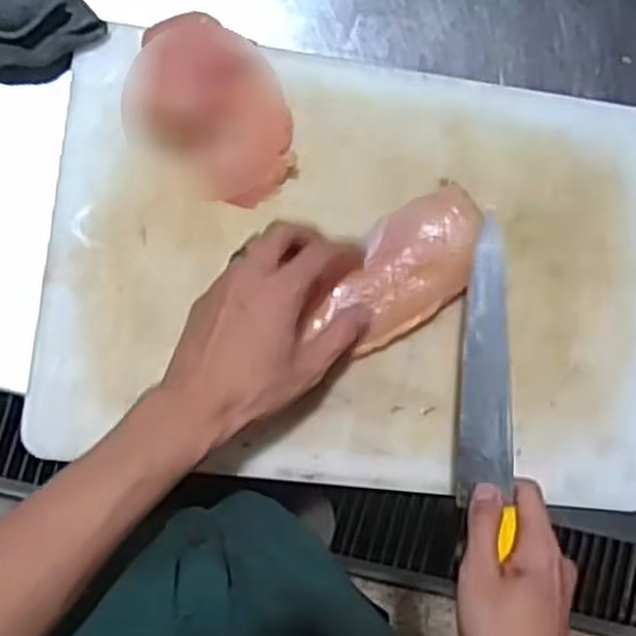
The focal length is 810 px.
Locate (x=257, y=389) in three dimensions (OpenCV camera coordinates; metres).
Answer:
(-0.035, 0.041, 0.464)

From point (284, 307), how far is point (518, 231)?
21.5cm

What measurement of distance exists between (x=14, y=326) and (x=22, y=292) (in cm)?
2.3

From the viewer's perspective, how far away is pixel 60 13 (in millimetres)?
533

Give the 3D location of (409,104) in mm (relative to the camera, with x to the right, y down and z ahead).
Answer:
(66, -154, 579)

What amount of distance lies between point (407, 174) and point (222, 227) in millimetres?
140

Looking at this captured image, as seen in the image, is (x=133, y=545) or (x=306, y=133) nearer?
(x=133, y=545)

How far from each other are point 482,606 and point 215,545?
0.523 ft

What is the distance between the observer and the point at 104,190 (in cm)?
54.6

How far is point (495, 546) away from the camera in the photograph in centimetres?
49.3

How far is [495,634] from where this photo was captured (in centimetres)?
46.5

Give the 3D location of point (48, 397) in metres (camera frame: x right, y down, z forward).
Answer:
(-0.179, 0.052, 0.542)

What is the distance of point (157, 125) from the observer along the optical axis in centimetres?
54.1

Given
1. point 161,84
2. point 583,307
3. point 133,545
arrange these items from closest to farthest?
1. point 133,545
2. point 161,84
3. point 583,307

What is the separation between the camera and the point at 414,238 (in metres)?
0.56

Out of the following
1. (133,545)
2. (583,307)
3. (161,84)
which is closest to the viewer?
(133,545)

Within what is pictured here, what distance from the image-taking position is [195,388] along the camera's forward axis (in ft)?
1.50

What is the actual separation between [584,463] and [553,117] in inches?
10.00

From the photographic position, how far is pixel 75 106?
1.797ft

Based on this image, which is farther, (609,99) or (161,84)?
(609,99)

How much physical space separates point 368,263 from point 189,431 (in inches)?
7.32

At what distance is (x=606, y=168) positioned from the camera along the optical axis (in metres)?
0.59

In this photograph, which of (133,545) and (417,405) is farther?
(417,405)
